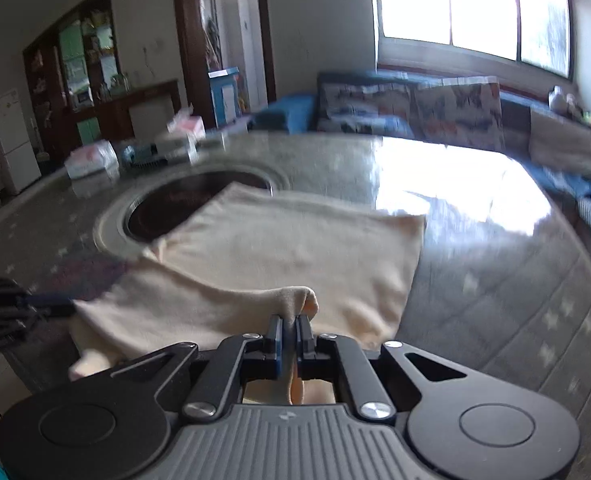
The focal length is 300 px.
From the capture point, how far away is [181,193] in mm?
459

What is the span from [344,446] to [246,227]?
1.029 ft

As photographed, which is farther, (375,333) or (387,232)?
(387,232)

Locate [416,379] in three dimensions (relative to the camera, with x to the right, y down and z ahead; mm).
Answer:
(31, 35, 64)

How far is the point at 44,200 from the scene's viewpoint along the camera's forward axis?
529mm

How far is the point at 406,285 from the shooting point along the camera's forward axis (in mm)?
244

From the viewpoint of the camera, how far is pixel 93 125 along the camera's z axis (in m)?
2.890

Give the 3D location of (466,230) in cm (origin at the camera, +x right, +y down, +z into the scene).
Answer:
(21.0, -1.3, 32.0)

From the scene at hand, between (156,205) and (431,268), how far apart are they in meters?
0.400

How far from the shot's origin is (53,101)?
113.80 inches

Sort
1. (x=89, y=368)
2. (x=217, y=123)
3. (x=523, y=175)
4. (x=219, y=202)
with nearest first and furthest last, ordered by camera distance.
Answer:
(x=89, y=368) < (x=219, y=202) < (x=523, y=175) < (x=217, y=123)

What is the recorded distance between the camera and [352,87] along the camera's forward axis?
5.748ft

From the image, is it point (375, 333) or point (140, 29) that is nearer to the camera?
point (375, 333)

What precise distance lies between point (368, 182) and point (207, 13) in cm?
403.7

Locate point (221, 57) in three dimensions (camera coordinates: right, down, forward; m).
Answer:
(-1.053, -2.675, 3.640)

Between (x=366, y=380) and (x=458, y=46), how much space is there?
2942mm

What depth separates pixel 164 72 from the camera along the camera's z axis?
2244 millimetres

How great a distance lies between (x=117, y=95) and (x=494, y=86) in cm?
299.5

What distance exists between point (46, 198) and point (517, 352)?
2.918ft

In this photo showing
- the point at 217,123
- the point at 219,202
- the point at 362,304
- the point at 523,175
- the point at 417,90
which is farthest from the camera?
the point at 217,123

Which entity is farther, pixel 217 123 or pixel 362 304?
pixel 217 123

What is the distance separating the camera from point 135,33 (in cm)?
202.5

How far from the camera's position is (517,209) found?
359mm
